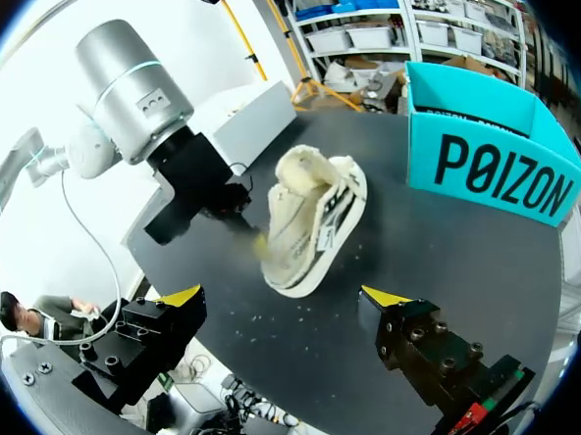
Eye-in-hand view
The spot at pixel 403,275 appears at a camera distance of 0.255m.
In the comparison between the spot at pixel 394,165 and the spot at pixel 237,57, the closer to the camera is the spot at pixel 394,165.
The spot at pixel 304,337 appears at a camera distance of 0.255m.
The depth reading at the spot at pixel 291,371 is 0.229m.
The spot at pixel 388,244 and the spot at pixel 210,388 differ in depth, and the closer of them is the spot at pixel 388,244.
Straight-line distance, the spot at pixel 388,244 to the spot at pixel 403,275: 0.056m.
